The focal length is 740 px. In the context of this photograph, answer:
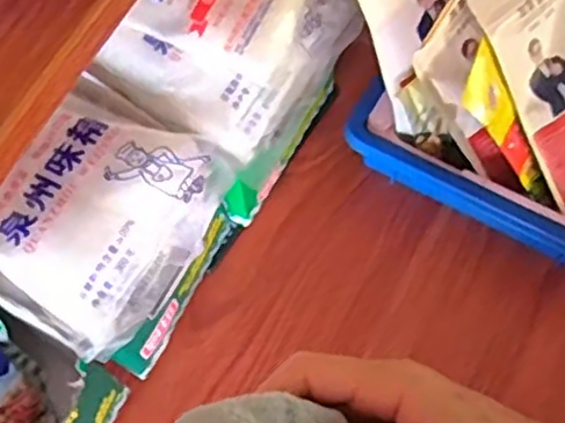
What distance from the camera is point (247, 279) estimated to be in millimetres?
597

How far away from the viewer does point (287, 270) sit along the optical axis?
604 mm

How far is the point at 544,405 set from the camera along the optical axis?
1.886ft

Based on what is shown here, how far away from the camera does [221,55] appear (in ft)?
1.604

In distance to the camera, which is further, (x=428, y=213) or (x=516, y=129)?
(x=428, y=213)

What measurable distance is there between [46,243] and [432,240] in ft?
1.040

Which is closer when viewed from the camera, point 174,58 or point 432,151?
point 174,58

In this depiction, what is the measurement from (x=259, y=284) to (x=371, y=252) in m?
0.098

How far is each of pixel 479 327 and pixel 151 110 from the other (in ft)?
1.026

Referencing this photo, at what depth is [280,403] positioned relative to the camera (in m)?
0.278

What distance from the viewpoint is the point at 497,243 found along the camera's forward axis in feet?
1.982

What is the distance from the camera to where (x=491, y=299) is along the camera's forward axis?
1.966 ft

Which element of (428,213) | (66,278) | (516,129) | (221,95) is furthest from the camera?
(428,213)

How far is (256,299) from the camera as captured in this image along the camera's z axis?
592 millimetres

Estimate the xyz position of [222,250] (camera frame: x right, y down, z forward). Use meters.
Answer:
(-0.048, 0.032, 0.590)

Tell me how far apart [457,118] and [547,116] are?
0.065 metres

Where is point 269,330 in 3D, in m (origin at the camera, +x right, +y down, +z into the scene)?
(-0.010, 0.096, 0.585)

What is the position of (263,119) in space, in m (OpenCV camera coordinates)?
(-0.013, -0.061, 0.500)

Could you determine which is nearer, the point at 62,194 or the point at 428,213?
the point at 62,194

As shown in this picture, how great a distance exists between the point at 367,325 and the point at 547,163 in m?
0.188

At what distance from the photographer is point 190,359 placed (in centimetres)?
57.2

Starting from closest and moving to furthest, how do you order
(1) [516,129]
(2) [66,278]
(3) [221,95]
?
(2) [66,278]
(3) [221,95]
(1) [516,129]

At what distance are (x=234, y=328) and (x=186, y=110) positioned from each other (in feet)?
0.606
